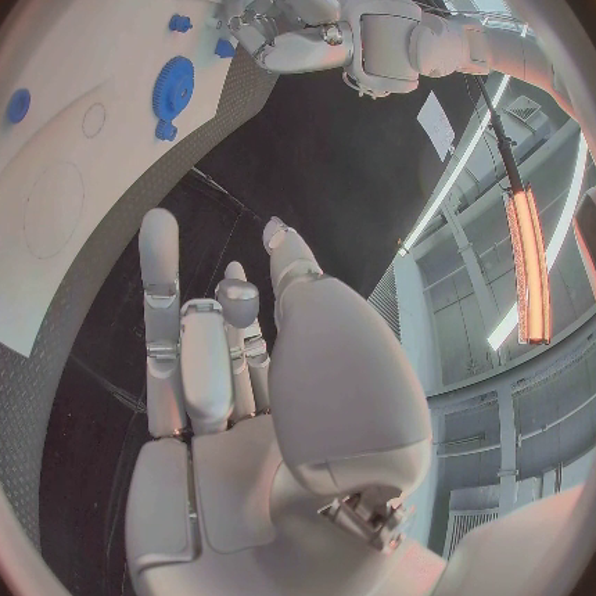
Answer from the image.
At what distance from the camera does the point at 349,212 appear? -> About 98.1 centimeters
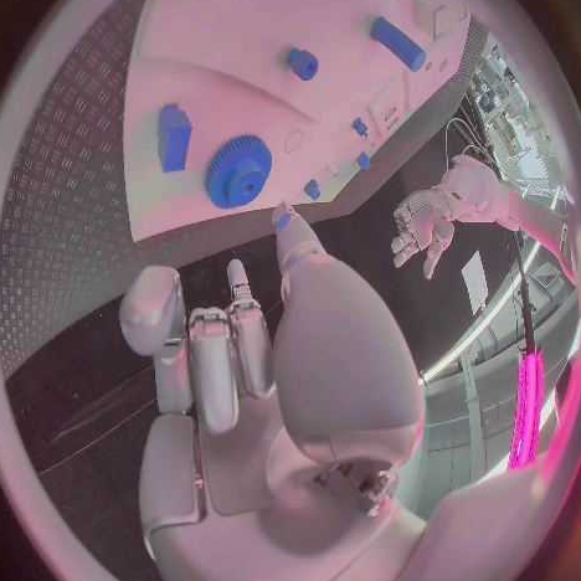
At what distance from the camera does the point at 210,135 appear? -> About 8.5 centimeters
